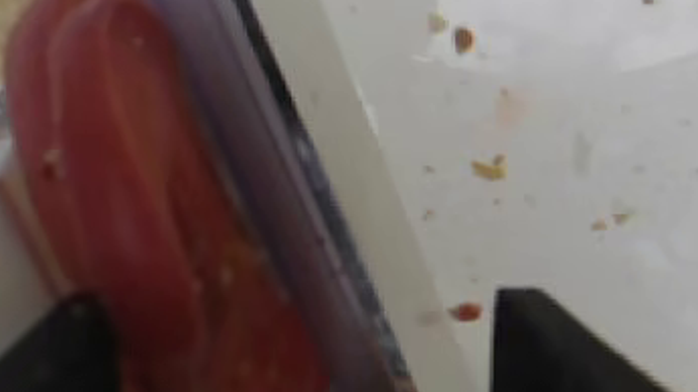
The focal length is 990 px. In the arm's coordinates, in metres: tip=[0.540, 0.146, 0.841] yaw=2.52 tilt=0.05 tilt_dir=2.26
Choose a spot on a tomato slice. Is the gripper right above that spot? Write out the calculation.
Tomato slice: at (223, 372)
Going straight down, the gripper lands at: (289, 201)
Error right in the picture ≈ -0.011 m
Error up in the picture ≈ -0.005 m
Picture right, in the arm's axes = (cos(yaw), sin(yaw)) = (cos(2.52), sin(2.52)) = (-0.813, 0.582)
Picture up, in the arm's axes = (-sin(yaw), cos(yaw)) = (-0.582, -0.813)
Move = error right × picture right + error up × picture up = -0.011 × (-0.813, 0.582) + (-0.005) × (-0.582, -0.813) = (0.012, -0.002) m
New position = tip + move = (0.540, 0.146) + (0.012, -0.002) = (0.552, 0.144) m
Distance to move = √(0.012² + (-0.002)²) = 0.012 m
Lined up (within 0.02 m)? 0.012 < 0.02, so yes
